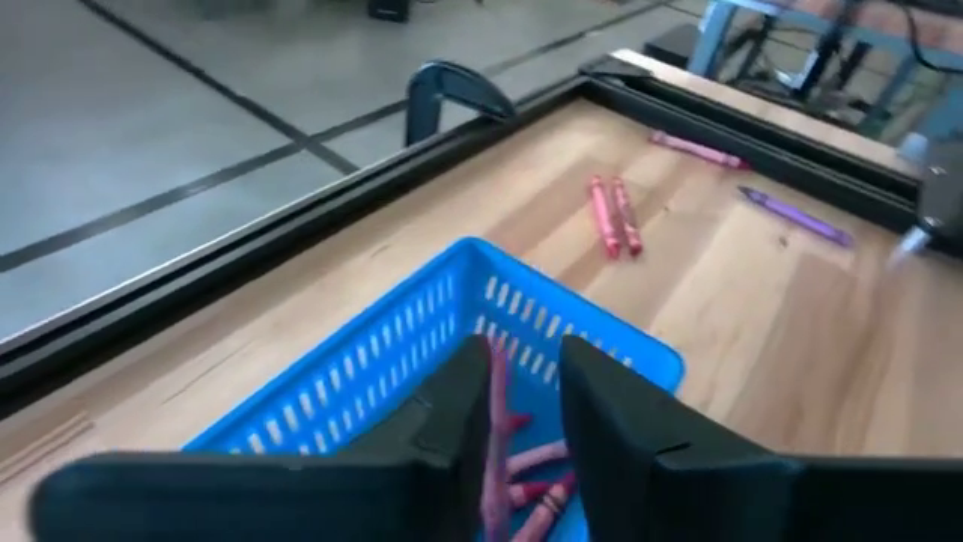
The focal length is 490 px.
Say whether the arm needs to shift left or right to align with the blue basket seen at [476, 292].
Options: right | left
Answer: left
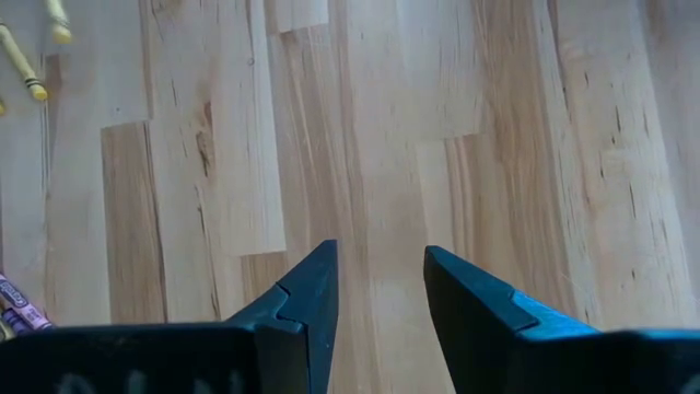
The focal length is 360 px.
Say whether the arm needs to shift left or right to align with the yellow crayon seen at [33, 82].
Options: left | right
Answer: left
